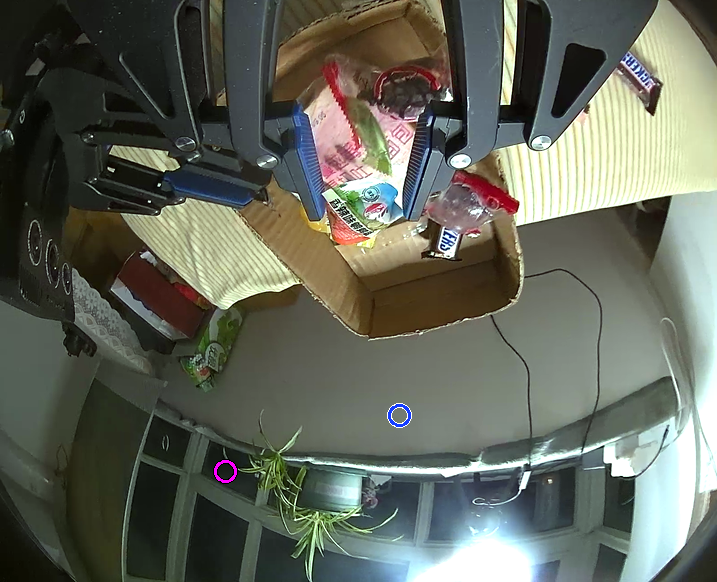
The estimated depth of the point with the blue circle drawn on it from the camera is 47.2 centimetres.
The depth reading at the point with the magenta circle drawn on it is 130.7 centimetres.
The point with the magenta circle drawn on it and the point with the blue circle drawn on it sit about 158.9 centimetres from each other.
